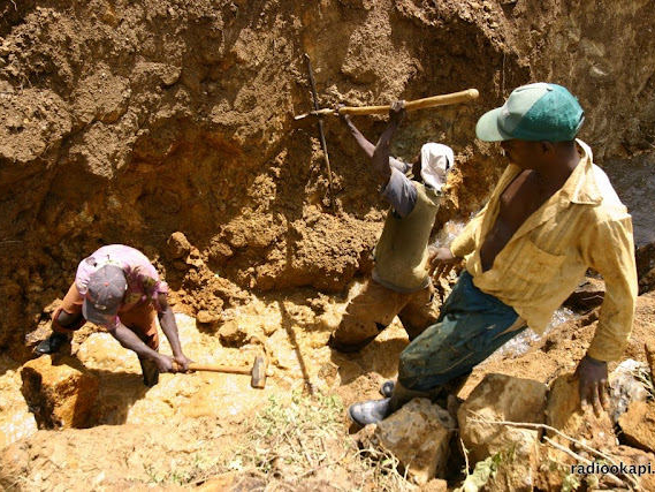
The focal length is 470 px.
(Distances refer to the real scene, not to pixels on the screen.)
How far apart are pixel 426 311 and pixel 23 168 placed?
3.15 metres

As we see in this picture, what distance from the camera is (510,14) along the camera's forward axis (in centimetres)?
469

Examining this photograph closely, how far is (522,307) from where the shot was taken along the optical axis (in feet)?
7.29

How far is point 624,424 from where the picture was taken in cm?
215

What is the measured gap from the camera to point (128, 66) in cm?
344

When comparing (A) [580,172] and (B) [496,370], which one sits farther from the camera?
(B) [496,370]

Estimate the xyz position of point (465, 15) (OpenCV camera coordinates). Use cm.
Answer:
(130, -217, 446)

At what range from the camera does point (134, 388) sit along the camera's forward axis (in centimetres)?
357

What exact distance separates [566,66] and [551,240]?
14.5 feet

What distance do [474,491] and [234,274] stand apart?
9.22 feet

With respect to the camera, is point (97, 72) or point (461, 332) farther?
point (97, 72)

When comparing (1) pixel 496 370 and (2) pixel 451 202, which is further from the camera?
(2) pixel 451 202

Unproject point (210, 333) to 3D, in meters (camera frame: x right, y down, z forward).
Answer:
(-1.02, 0.76, 4.10)

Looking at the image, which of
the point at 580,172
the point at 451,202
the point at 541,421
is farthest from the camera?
the point at 451,202

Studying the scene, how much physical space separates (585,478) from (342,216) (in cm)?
299

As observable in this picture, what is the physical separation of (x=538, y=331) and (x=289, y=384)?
84.3 inches

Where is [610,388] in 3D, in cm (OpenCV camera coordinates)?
(138, 70, 230)

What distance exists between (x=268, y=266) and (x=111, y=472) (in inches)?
85.9

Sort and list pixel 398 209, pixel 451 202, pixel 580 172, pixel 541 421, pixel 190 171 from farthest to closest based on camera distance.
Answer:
pixel 451 202 → pixel 190 171 → pixel 398 209 → pixel 541 421 → pixel 580 172

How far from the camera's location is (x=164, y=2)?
11.2 ft

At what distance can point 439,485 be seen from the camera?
2.22 m

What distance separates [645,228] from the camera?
18.9 ft

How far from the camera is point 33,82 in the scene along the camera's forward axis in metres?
3.18
